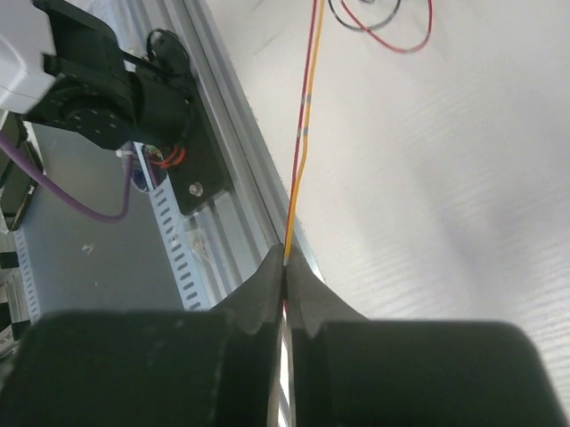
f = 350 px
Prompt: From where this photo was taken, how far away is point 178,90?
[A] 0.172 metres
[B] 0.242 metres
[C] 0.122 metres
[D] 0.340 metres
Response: [D]

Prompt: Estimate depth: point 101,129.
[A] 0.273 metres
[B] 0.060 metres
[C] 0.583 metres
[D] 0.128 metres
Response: [A]

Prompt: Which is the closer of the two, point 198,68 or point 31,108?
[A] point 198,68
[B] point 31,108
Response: [B]

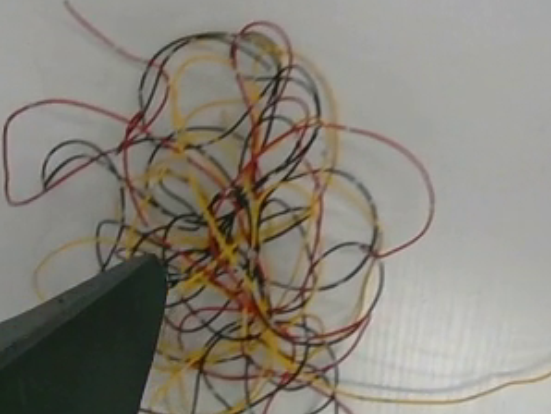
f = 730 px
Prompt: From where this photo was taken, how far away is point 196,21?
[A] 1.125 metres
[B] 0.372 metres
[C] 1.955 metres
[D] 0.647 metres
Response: [B]

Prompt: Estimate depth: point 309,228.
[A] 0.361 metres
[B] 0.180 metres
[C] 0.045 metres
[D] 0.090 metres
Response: [A]

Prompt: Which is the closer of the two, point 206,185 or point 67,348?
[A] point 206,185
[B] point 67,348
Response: [B]

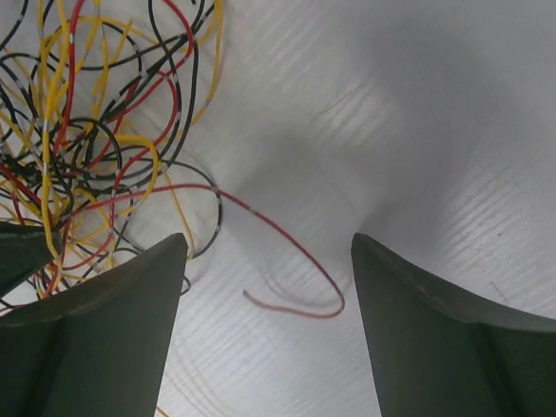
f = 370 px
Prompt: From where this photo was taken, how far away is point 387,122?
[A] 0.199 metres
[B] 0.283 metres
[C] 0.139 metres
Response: [C]

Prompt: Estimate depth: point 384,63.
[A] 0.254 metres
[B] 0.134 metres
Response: [B]

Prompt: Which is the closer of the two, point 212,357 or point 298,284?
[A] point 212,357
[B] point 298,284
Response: [B]

